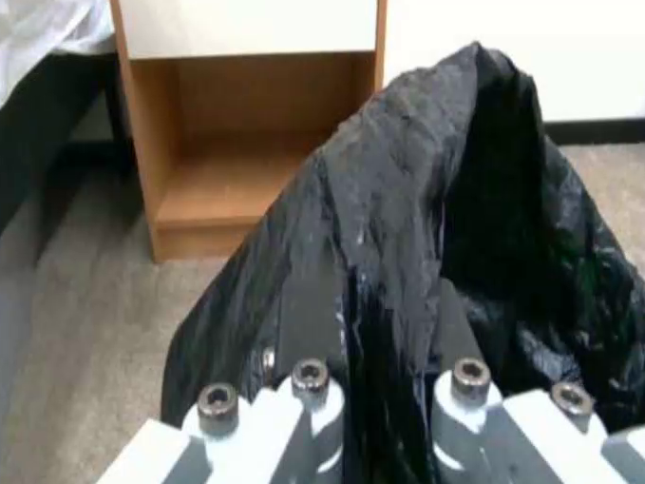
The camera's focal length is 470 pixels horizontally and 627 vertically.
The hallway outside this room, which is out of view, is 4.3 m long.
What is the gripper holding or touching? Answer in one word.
Bag
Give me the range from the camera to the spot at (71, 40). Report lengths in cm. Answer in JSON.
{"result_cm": 64.7}
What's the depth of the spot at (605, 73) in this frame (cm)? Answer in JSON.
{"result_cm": 110.0}
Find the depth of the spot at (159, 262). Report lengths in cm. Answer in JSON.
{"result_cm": 83.2}
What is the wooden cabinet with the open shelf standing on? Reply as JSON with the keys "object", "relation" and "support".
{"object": "wooden cabinet", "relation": "on", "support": "floor"}
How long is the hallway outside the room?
4.3 m
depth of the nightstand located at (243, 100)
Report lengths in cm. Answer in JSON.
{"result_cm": 104.8}
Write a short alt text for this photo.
Gripper with a black plastic bag in a bedroom
